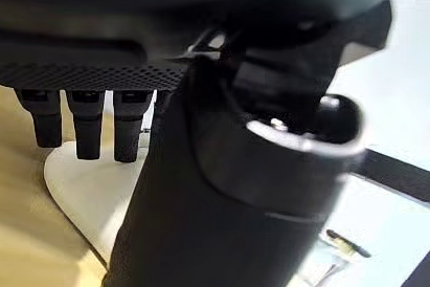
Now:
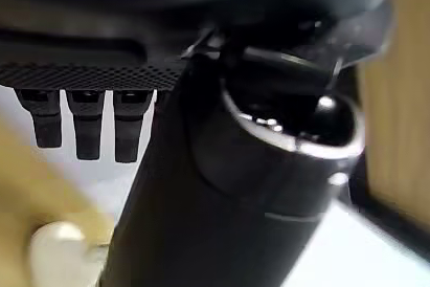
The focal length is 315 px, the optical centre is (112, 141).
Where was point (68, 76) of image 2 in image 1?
on the gripper
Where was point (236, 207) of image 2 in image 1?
on the gripper
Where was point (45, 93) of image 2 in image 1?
on the gripper
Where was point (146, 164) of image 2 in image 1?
on the gripper
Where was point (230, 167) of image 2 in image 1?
on the gripper
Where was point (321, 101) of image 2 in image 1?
on the gripper
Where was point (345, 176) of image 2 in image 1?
on the gripper
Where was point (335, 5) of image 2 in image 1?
on the gripper
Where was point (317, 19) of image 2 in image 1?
on the gripper
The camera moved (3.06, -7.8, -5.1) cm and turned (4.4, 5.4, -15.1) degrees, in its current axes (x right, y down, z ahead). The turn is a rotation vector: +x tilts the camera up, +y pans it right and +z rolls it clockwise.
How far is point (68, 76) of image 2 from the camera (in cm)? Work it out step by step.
Same point in image 1: it moves with the camera, so can't triangulate
Depth by eye ≈ 8.1 cm
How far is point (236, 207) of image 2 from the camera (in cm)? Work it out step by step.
Same point in image 1: it moves with the camera, so can't triangulate
Depth by eye ≈ 5.8 cm
